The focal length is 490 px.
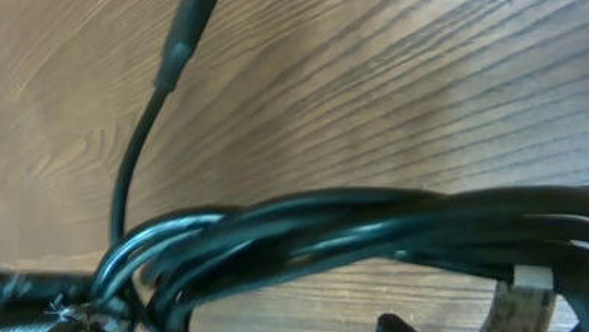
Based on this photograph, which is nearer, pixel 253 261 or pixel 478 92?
pixel 253 261

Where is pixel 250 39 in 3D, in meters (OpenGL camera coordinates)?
(-0.029, 0.081, -0.314)

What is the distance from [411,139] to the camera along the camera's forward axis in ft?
0.891

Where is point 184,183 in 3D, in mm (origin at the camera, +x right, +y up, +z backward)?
(-92, -14, -401)

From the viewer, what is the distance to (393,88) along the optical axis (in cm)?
26.8

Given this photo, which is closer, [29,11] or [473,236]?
[473,236]

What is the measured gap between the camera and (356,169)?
0.299 m

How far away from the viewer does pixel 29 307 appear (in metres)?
0.116

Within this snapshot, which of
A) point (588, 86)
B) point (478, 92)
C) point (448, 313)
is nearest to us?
point (588, 86)

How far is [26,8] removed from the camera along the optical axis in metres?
0.468

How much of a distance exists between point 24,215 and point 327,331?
48.5 centimetres

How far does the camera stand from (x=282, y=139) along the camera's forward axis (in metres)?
0.325

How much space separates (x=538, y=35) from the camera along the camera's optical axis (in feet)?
0.727

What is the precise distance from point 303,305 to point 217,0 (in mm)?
224

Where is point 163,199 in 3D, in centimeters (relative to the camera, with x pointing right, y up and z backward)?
(-11.7, -3.0, -42.7)

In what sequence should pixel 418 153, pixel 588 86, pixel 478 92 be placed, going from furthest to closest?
pixel 418 153 > pixel 478 92 > pixel 588 86

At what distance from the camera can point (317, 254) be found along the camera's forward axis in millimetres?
120

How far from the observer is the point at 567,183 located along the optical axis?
235 mm

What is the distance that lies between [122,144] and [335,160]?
228 millimetres

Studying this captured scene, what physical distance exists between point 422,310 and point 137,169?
27.0cm

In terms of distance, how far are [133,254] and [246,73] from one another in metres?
0.219

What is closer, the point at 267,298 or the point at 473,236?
the point at 473,236

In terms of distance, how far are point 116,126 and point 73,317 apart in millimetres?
347
